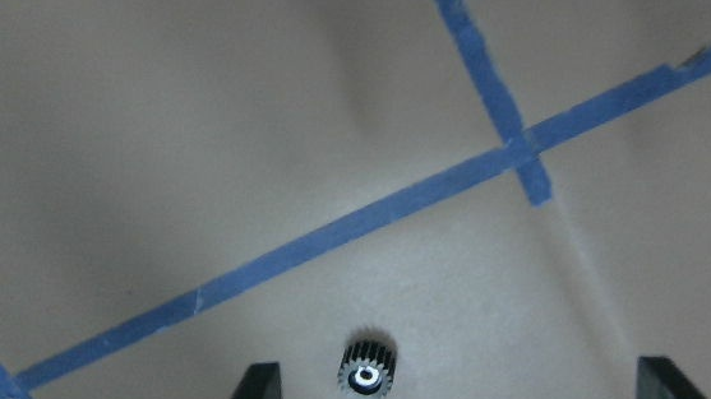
Q1. Estimate the left/right move needed to align the gripper with the gear near (366, 366).
A1. left 29 millimeters

Q2. How deep is the gear near (366, 366) relative to the fingertips, in the gripper's pointing direction?
A2. 70 millimeters

